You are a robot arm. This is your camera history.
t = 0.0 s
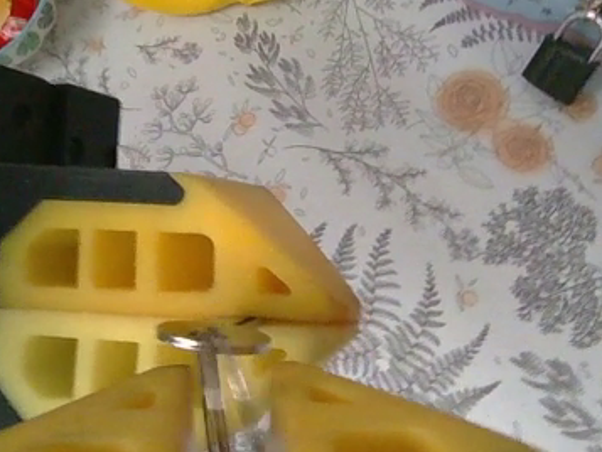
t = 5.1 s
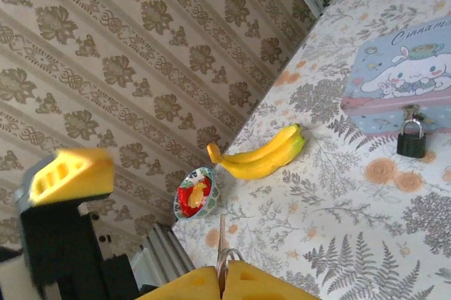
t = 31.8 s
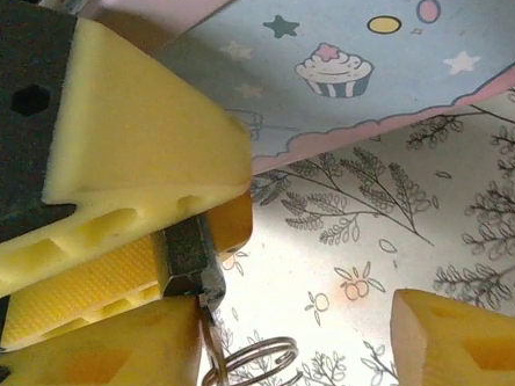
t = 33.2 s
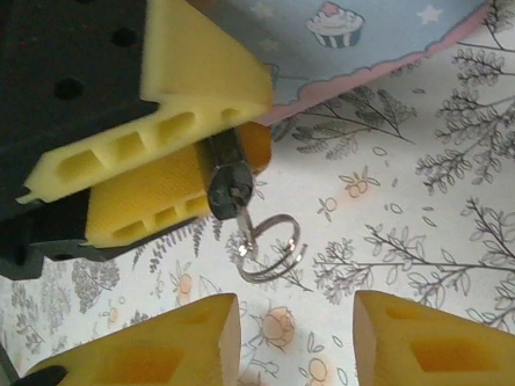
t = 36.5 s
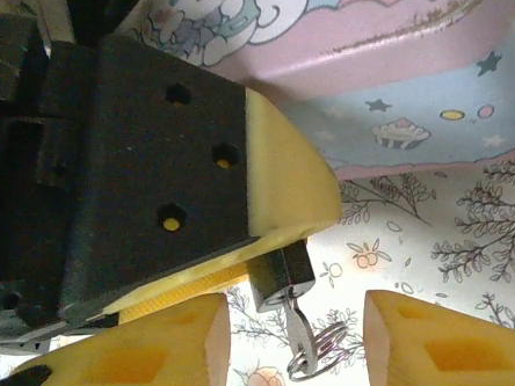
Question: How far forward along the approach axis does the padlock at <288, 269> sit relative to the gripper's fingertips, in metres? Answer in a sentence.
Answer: Along the gripper's pointing direction, the padlock at <288, 269> lies ahead of the fingertips by 0.021 m.

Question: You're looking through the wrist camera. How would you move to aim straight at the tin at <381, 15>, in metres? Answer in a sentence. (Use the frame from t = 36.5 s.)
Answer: Pointing the fingers straight at the tin at <381, 15> calls for a shift of 0.019 m right and 0.055 m up.

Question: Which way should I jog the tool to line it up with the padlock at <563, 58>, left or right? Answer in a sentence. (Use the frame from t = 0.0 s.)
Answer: The lateral correction needed for the padlock at <563, 58> is to the right.

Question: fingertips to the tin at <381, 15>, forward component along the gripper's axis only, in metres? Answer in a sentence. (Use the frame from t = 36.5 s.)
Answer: Ignoring sideways offset, the tin at <381, 15> is ahead of the fingertips along the tool axis by 0.033 m.

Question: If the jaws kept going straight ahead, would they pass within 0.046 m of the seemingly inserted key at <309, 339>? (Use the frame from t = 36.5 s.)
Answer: Yes.

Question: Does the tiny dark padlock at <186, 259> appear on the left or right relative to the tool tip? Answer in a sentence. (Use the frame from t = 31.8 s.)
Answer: To reach the tiny dark padlock at <186, 259>, the hand has to go left.

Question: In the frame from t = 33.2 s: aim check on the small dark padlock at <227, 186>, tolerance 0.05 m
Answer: Yes.

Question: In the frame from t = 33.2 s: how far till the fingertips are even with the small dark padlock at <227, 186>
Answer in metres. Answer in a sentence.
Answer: The along-axis distance from the fingertips to the small dark padlock at <227, 186> works out to 0.038 m.

